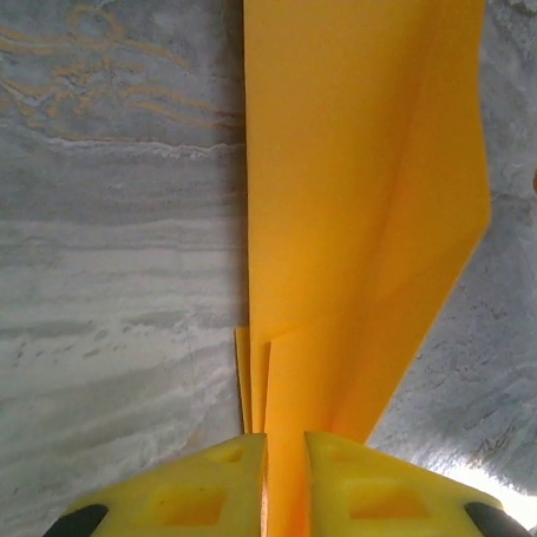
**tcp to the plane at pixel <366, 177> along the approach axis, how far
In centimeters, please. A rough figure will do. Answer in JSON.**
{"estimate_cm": 6}

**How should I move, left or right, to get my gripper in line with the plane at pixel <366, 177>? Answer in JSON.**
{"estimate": "right"}

